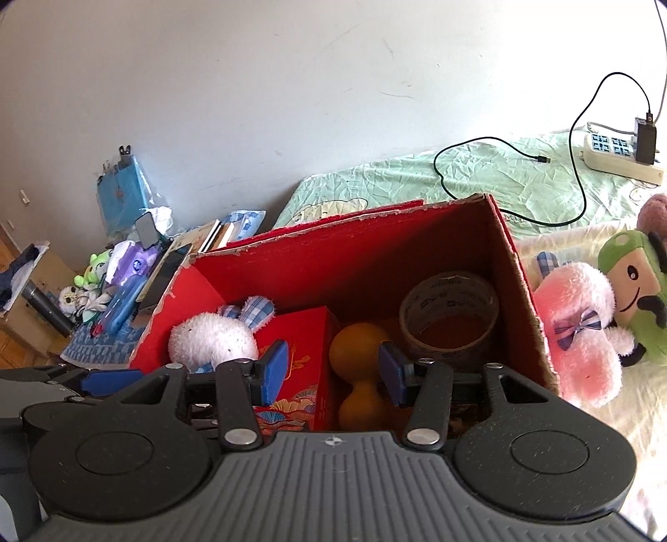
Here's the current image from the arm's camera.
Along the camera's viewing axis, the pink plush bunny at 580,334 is 175 mm out.
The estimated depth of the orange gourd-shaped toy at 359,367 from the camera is 239 mm.
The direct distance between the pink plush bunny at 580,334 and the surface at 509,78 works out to 493 mm.
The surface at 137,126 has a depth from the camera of 630 mm.
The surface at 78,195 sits 848 mm from the camera.
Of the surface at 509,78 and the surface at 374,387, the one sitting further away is the surface at 509,78.
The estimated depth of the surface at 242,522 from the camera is 34 mm.
